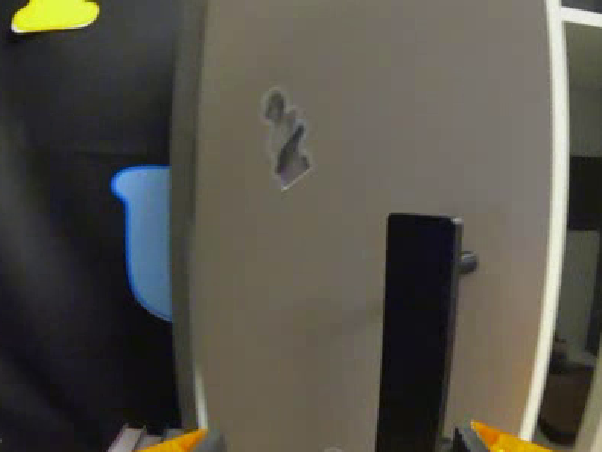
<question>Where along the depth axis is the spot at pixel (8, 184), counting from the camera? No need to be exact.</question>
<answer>31 in.</answer>
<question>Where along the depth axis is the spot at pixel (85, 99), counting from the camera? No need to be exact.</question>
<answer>32 in.</answer>
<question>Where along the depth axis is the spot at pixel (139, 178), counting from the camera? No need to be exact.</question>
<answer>34 in.</answer>
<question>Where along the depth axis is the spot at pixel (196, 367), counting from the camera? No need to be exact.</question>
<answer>15 in.</answer>
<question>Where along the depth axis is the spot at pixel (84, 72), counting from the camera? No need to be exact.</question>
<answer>32 in.</answer>
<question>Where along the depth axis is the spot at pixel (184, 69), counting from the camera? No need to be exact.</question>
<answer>14 in.</answer>
